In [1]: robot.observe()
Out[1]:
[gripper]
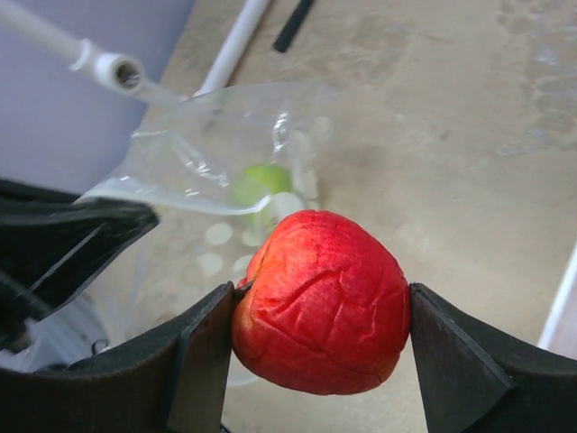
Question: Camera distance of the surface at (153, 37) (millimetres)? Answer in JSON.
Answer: {"answer_mm": 637}

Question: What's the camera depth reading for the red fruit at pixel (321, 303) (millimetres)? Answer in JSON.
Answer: {"answer_mm": 114}

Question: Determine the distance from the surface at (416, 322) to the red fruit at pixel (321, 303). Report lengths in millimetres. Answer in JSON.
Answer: {"answer_mm": 33}

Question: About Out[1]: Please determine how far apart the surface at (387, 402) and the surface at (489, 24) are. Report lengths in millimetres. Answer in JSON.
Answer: {"answer_mm": 368}

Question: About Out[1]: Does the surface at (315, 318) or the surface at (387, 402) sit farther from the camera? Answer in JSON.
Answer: {"answer": "surface at (387, 402)"}

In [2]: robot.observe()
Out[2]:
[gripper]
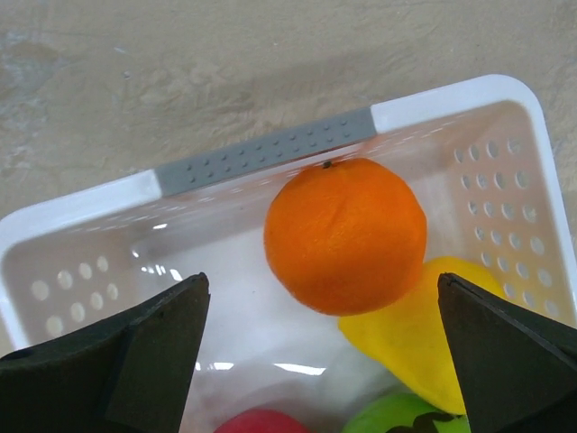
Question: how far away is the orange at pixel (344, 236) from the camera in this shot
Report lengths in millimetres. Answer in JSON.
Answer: {"answer_mm": 155}

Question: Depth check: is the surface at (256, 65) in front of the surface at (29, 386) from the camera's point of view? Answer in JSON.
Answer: {"answer": false}

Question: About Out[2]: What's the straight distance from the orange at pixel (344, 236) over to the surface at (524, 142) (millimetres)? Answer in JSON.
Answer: {"answer_mm": 82}

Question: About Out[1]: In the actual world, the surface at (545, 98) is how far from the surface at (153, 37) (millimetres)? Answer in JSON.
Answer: {"answer_mm": 565}

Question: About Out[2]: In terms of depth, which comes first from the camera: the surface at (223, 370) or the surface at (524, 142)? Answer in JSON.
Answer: {"answer": "surface at (524, 142)"}

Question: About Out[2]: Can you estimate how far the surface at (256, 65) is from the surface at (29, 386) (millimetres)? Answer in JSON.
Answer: {"answer_mm": 191}

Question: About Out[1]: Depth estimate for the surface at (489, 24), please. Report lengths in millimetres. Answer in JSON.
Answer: {"answer_mm": 362}

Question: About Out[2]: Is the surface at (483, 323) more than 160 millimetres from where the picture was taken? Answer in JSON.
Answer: {"answer": false}

